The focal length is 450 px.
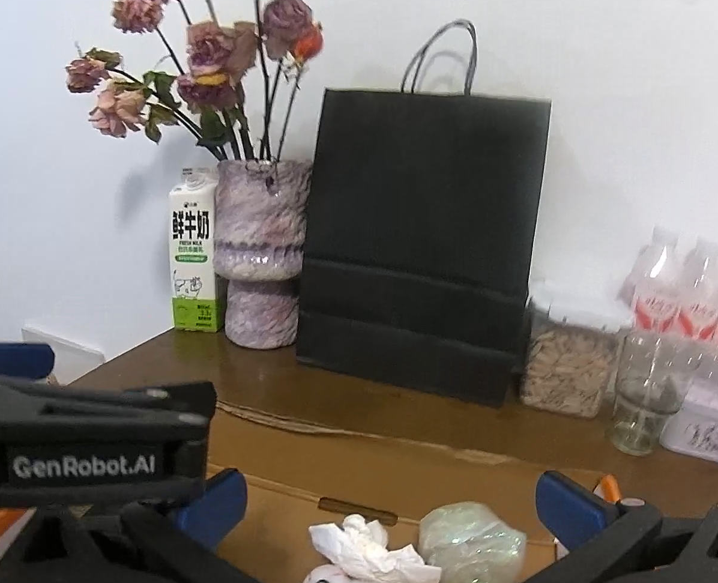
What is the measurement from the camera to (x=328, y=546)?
0.660ft

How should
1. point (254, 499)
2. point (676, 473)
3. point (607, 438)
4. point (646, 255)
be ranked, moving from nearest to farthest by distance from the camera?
point (254, 499) < point (676, 473) < point (607, 438) < point (646, 255)

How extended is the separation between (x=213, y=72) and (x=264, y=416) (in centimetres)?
34.1

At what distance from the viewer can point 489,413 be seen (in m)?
0.45

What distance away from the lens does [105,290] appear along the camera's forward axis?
838mm

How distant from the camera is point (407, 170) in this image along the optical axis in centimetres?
45.9

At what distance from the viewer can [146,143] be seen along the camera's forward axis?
2.342 ft

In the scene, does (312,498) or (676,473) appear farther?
(676,473)

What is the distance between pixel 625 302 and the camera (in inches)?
18.53

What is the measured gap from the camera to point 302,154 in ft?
1.99

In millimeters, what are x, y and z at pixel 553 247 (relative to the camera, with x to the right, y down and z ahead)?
(238, -61, 517)

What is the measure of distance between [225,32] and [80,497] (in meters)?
0.45

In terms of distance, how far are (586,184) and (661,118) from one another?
0.14 metres

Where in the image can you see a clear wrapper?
(470, 544)

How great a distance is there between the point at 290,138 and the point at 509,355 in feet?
1.36

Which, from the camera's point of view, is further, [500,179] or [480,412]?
[480,412]

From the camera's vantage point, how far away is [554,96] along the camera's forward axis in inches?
18.58

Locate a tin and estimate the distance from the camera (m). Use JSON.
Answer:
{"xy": [705, 424], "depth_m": 0.360}

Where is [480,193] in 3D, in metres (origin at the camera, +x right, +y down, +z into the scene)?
(0.119, -0.101, 0.431)

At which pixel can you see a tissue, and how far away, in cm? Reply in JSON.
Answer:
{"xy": [368, 550], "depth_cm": 19.5}
